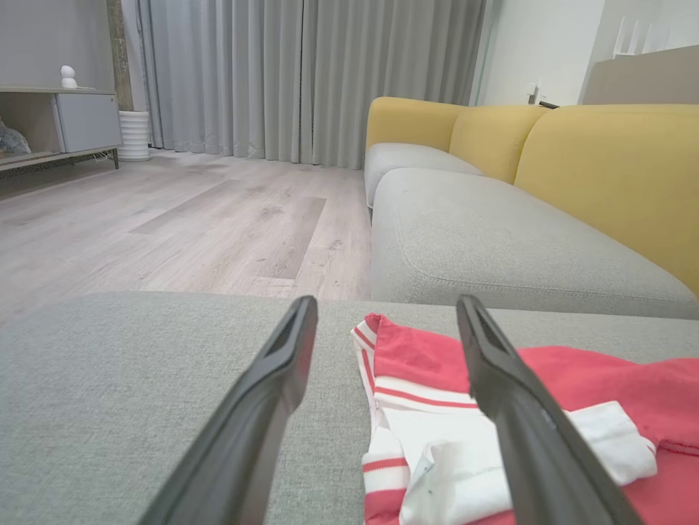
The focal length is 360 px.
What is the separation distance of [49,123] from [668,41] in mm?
3046

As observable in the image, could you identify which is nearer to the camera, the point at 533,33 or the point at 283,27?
the point at 533,33

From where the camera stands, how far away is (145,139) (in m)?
2.847

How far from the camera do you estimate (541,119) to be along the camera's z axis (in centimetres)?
137.5

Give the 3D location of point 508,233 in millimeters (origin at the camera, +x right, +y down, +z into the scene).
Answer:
(310, -57, 671)

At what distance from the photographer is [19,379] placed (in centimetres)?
24.9

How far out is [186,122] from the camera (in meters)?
3.437

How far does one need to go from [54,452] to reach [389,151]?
2.074m

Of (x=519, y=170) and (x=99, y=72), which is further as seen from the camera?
(x=99, y=72)

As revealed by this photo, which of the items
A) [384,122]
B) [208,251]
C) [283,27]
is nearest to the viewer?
[208,251]

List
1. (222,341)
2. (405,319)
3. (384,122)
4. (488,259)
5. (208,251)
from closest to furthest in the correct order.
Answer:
(222,341) < (405,319) < (488,259) < (208,251) < (384,122)

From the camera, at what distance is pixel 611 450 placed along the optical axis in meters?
0.161

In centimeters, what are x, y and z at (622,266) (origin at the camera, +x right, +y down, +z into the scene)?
(48.7, 0.6, 58.6)

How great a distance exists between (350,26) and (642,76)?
2.570 m

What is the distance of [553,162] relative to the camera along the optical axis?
3.994 ft

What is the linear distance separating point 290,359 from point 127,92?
336.2 cm

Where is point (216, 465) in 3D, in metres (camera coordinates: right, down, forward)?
(-0.022, 0.033, 0.058)

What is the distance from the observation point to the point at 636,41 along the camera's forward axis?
1.420 meters

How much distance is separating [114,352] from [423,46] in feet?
11.810

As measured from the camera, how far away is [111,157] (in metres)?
2.831

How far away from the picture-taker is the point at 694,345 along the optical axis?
319 millimetres

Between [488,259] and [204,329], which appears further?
[488,259]

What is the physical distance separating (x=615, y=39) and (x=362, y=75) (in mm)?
2195
